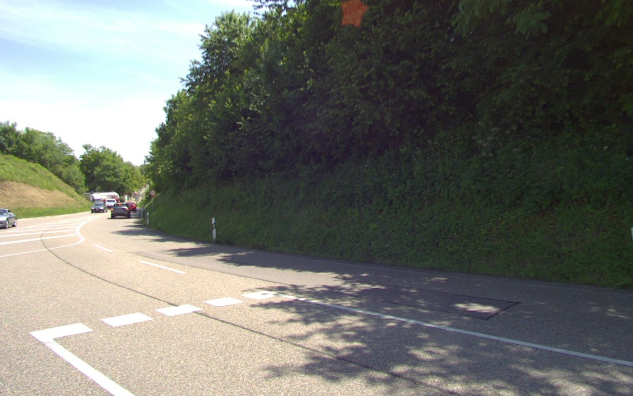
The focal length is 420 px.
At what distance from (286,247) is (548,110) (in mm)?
8521

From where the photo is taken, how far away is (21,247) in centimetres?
1278

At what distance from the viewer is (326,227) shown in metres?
14.2

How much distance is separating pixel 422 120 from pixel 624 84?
20.5 feet

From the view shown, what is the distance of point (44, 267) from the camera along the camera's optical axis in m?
8.74

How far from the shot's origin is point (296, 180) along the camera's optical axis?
691 inches

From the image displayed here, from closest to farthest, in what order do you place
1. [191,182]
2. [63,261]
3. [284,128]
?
[63,261]
[284,128]
[191,182]

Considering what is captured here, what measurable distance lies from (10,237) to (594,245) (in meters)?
19.3

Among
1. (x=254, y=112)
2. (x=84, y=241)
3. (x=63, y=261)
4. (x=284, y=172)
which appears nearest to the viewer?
(x=63, y=261)

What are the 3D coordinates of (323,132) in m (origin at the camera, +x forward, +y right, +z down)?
(17.22, 0.24, -2.60)

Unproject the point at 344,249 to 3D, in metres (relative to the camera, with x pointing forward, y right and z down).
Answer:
(12.40, 0.80, 1.44)

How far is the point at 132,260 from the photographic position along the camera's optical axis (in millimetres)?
10186

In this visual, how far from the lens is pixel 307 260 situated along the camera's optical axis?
1048 cm

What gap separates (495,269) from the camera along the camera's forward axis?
8.92 meters

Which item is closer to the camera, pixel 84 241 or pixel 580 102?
pixel 580 102

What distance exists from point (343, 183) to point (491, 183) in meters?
5.19

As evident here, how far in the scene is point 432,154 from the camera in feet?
43.1

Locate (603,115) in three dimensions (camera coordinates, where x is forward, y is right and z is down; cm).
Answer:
(1197, 761, -213)

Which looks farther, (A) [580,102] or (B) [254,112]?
(B) [254,112]

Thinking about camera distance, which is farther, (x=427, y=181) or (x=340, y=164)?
(x=340, y=164)

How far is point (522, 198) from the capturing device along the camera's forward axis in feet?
33.9

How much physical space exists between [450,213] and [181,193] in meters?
22.5

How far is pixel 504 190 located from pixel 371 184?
4068 millimetres
